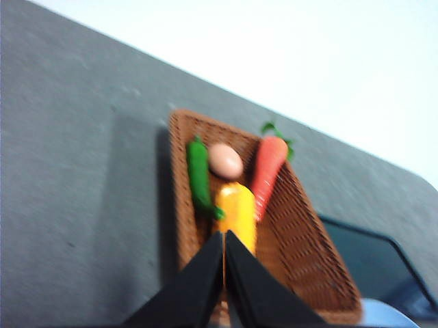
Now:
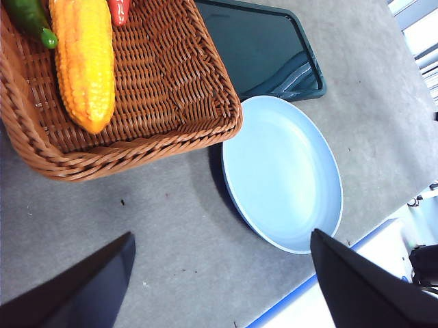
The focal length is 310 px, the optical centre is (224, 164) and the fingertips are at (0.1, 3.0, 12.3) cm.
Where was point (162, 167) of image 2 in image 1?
out of view
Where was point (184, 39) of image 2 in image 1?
[307, 238]
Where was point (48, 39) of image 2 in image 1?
[220, 214]
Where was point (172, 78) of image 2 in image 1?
[291, 268]
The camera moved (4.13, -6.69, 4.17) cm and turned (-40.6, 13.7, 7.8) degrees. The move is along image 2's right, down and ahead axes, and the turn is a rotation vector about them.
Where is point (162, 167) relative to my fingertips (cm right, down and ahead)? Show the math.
In image 1: out of view, so can't triangulate
Depth by eye ≈ 31.1 cm
Right of the camera = (x - centre x) * depth / focal length = (162 - 224) * 31.1 / 310 = -6.2 cm
Down from the camera = (y - centre y) * depth / focal length = (167 - 164) * 31.1 / 310 = 0.3 cm
From the fingertips = (right, down, depth) - fingertips = (-6.2, 0.3, 31.1) - (0.1, 3.0, 12.3) = (-6.3, -2.7, 18.8) cm
Would the fingertips close on that exact spot? no
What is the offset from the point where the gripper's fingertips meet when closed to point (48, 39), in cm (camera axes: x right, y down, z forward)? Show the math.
In image 1: (220, 214)
Lens distortion: small
With the camera's turn undone = (220, 214) rotated by (40.6, -13.7, -7.8) degrees = (125, -22)
Disparity in x = 125 - 48 = 77 px
Pixels from centre = 125 - 224 = -99 px
Depth = (focal length * move right - pixels from centre * move ahead) / disparity = (310 * 4.13 - (-99) * 4.17) / 77 = (1280.3 - (-412.83)) / 77 = 1693.13 / 77 = 22.0 cm
Right of the camera = (x - centre x) * depth / focal length = (48 - 224) * 22.0 / 310 = -12.5 cm
Down from the camera = (y - centre y) * depth / focal length = (39 - 164) * 22.0 / 310 = -8.9 cm
From the fingertips = (right, down, depth) - fingertips = (-12.5, -8.9, 22.0) - (0.1, 3.0, 12.3) = (-12.6, -11.9, 9.7) cm
Would the fingertips close on that exact spot? no
